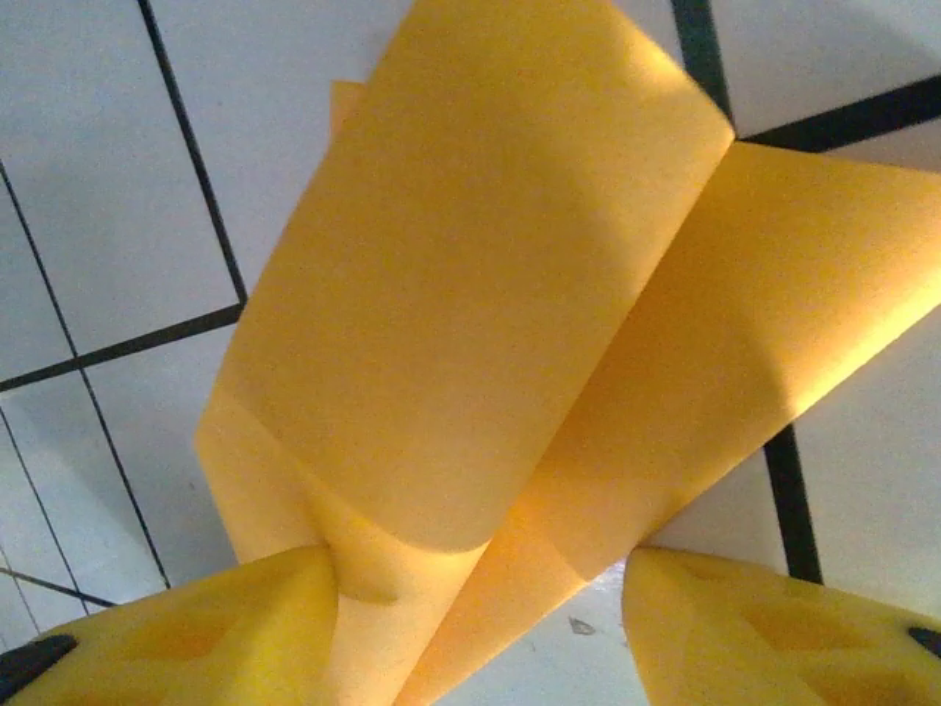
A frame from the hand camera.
Query: Measure the sideways offset of the curled layers at x=471, y=294 from the jaws. [centimeters]
Result: 0.2 left
Query: If I want the jaws centered on the curled layers at x=471, y=294 vertically in the wrist view, how far up or down do I go (centimeters)?
Result: 4.6 up
